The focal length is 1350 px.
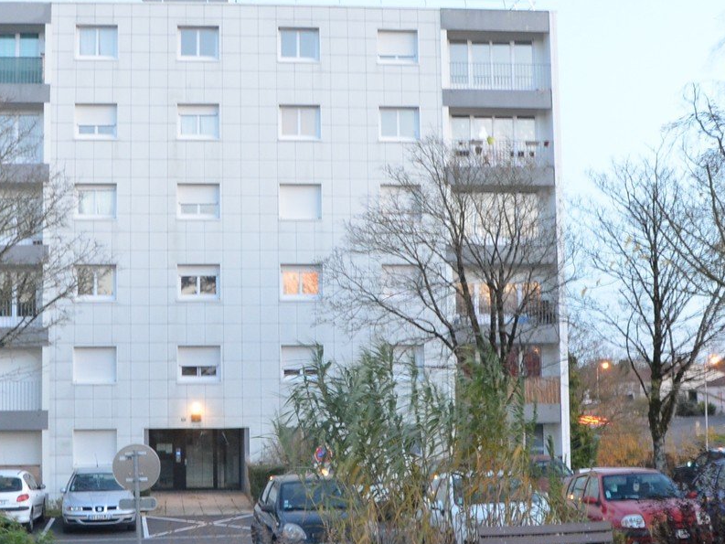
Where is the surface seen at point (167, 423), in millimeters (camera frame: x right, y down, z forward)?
(-6658, 5181, 45667)

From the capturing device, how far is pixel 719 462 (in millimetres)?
19395

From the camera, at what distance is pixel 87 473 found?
114 ft

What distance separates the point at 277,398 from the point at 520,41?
52.1ft

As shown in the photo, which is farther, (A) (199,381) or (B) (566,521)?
(A) (199,381)

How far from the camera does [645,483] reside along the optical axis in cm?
2185

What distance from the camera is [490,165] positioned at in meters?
35.7

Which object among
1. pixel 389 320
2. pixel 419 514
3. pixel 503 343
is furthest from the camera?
pixel 389 320

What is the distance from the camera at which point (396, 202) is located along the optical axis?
38.8 metres

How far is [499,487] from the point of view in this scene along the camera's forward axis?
19405 millimetres

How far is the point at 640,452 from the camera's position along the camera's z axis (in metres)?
48.3

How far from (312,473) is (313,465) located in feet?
1.10

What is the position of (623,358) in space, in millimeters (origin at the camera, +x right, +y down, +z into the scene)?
(6723, 2243, 35115)

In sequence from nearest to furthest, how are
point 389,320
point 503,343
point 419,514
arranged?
point 419,514
point 503,343
point 389,320

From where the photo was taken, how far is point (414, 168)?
44.8 meters

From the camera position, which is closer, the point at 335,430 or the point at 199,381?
the point at 335,430

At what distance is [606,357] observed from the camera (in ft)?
127

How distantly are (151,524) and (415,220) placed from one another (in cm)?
1078

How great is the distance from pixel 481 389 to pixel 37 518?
21319mm

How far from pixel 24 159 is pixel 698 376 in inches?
937

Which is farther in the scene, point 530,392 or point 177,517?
point 530,392

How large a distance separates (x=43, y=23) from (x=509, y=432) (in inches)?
1248

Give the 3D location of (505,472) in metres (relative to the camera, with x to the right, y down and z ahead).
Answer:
(2.05, 2.89, 19.55)
